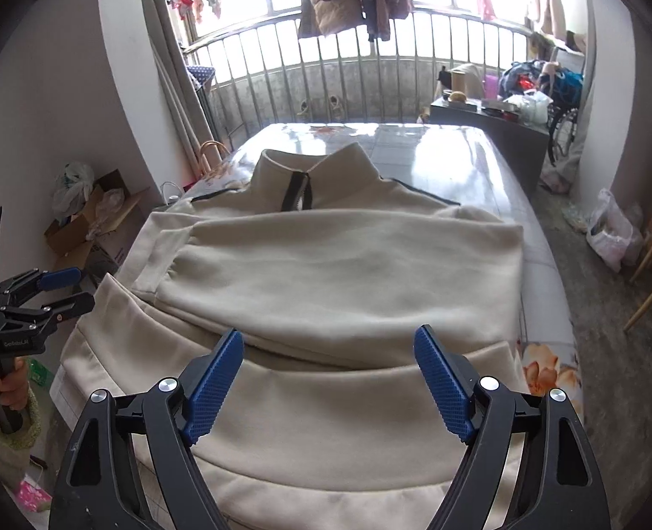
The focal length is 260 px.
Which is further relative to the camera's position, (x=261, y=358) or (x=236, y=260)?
(x=236, y=260)

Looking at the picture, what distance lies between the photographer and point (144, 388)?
0.585ft

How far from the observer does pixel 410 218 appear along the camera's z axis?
0.833ft

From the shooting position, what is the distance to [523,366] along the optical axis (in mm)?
150

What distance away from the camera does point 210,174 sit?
1.566 feet

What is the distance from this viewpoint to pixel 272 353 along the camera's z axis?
19.5 centimetres

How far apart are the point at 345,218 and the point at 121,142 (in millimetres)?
1042

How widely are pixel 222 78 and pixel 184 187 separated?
4.500 ft

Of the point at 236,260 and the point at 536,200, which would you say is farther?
the point at 536,200

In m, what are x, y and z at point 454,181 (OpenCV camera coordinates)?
(0.187, -0.122, 0.339)

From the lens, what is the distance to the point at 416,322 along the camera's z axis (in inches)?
7.19

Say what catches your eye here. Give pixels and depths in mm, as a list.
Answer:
- railing [366, 69]: 1587 mm

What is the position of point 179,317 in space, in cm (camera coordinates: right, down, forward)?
(-13.5, 4.8, 21.3)

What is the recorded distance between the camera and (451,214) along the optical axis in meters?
0.261

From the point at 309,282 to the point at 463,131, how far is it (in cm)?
50.9

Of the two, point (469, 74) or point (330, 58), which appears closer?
point (469, 74)

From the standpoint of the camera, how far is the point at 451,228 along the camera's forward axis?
0.242 meters

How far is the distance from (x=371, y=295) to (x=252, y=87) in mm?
2252
